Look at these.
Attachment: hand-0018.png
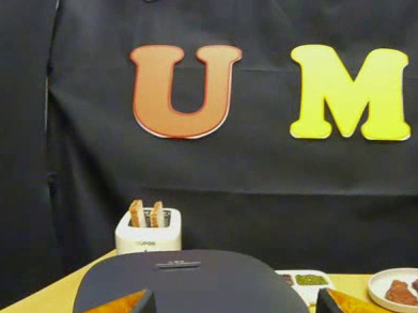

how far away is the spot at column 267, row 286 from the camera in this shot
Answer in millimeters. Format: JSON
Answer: {"answer_mm": 300}
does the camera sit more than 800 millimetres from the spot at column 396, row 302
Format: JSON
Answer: {"answer": false}
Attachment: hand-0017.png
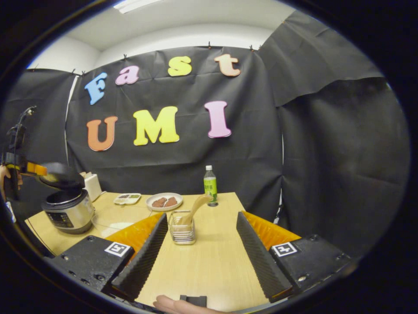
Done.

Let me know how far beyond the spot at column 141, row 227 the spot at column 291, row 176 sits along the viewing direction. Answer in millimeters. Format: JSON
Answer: {"answer_mm": 764}
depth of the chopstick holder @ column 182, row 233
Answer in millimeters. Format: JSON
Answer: {"answer_mm": 370}
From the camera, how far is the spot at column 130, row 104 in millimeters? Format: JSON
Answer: {"answer_mm": 934}
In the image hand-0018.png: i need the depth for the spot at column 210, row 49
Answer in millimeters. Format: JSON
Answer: {"answer_mm": 888}
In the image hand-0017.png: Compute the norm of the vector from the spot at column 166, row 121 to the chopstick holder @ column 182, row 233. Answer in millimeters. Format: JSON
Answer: {"answer_mm": 890}
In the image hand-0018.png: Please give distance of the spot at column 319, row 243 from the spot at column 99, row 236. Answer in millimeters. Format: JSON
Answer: {"answer_mm": 628}
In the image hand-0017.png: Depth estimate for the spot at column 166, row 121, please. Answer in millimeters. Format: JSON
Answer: {"answer_mm": 999}
